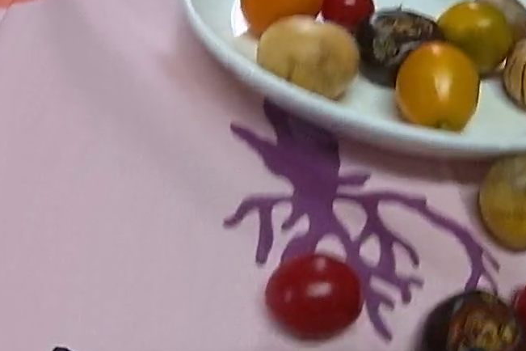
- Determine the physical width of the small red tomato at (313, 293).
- 31 mm
